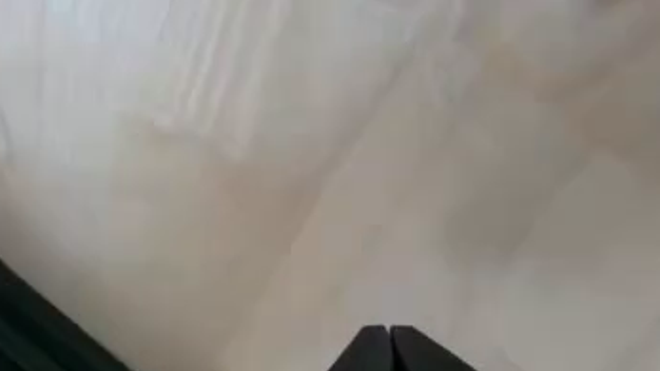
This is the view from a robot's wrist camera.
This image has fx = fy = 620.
Range to pixel [525, 331]?
a. 12.5 centimetres
b. 119.6 centimetres
c. 56.3 centimetres
d. 26.5 centimetres
a
Judge whether pixel [107, 92] lies more than 11 centimetres away from the camera.
a. No
b. Yes
b
how far apart pixel [295, 288] and pixel [388, 208]
a. 2.2 centimetres
b. 3.5 centimetres
c. 9.0 centimetres
d. 5.6 centimetres
b
More than 8 centimetres between the camera and pixel [295, 288]?
a. No
b. Yes
b
Range to pixel [527, 27]?
a. 2.2 centimetres
b. 4.8 centimetres
c. 1.0 centimetres
d. 10.4 centimetres
d
Quick check: how far is pixel [326, 12] from pixel [525, 331]?
a. 7.5 centimetres
b. 15.2 centimetres
c. 21.6 centimetres
d. 10.7 centimetres
a
distance camera pixel [326, 12]
a. 24.8 centimetres
b. 35.8 centimetres
c. 17.2 centimetres
d. 11.9 centimetres
d
